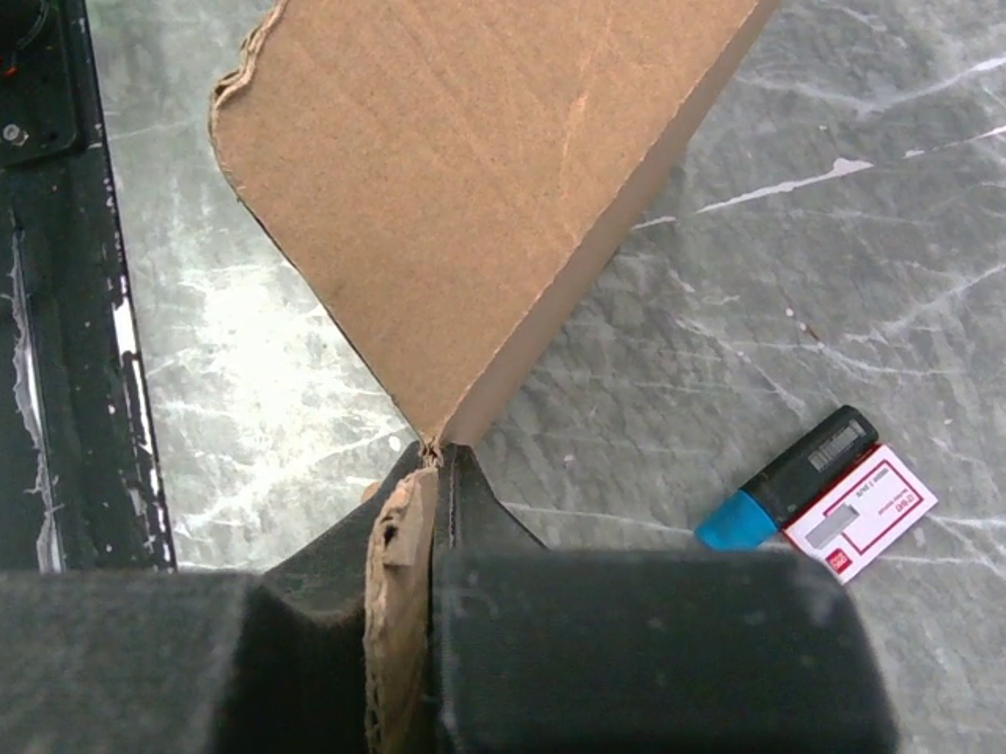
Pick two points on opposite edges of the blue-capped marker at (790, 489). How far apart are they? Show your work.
Actual size ≈ 2.6 cm
Edges: (770, 464), (805, 506)
Apparent size = √((805 - 770)² + (506 - 464)²) = 55 px
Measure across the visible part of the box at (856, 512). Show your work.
Actual size ≈ 3.8 cm
Edges: (834, 487), (887, 546)
Apparent size = √((887 - 834)² + (546 - 487)²) = 79 px
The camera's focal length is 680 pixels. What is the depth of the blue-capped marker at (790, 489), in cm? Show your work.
Depth = focal length × actual size / apparent size = 680 × 2.6 / 55 = 32.1 cm
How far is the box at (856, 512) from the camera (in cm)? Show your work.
Depth = focal length × actual size / apparent size = 680 × 3.8 / 79 = 32.7 cm
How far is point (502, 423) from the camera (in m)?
0.373
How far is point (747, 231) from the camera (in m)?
0.380
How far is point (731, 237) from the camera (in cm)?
38.0
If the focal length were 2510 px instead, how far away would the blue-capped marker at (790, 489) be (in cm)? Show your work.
Depth = focal length × actual size / apparent size = 2510 × 2.6 / 55 = 118.7 cm
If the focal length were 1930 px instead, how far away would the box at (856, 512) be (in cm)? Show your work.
Depth = focal length × actual size / apparent size = 1930 × 3.8 / 79 = 92.8 cm
